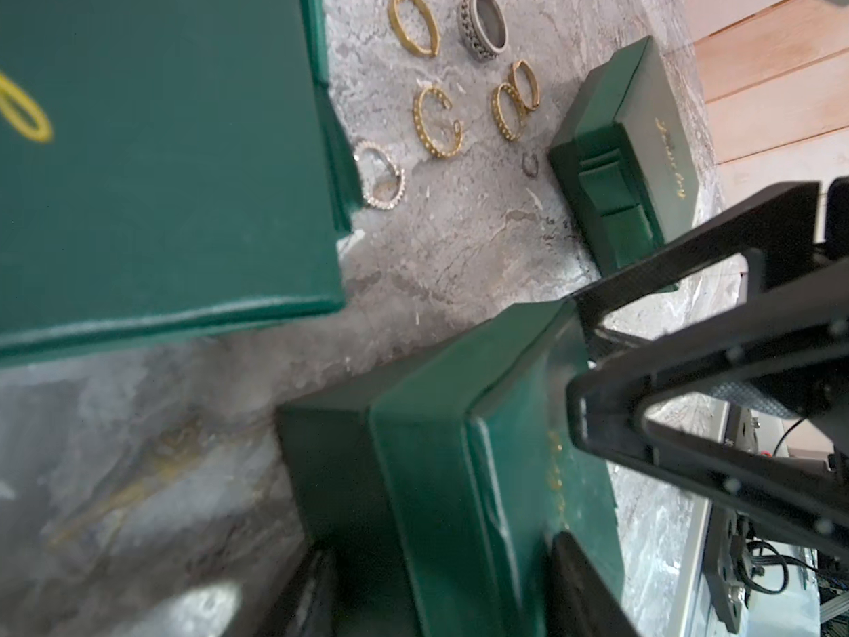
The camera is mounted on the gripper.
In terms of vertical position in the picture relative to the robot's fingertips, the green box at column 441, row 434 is further up.
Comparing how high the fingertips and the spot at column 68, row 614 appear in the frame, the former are higher.
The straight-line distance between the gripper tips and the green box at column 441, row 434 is 3.8 cm.
